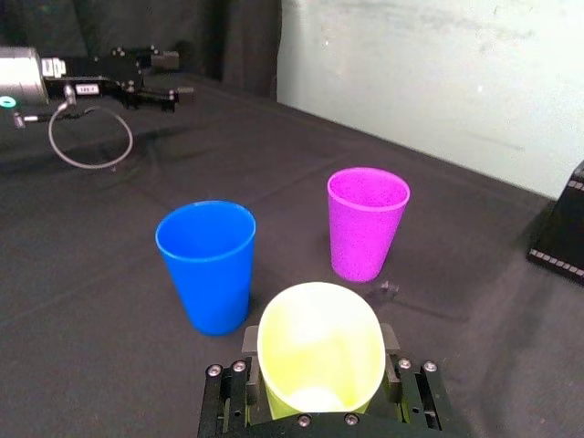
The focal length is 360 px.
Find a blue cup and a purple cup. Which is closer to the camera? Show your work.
Blue cup: at (208, 265), depth ≈ 21.1 cm
Purple cup: at (367, 224), depth ≈ 26.5 cm
Compare the depths: 21.1 < 26.5
Closer: blue cup
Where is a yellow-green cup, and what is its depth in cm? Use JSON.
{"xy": [320, 351], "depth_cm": 18.3}
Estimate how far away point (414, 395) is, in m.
0.14
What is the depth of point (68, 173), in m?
0.46
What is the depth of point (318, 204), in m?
0.41
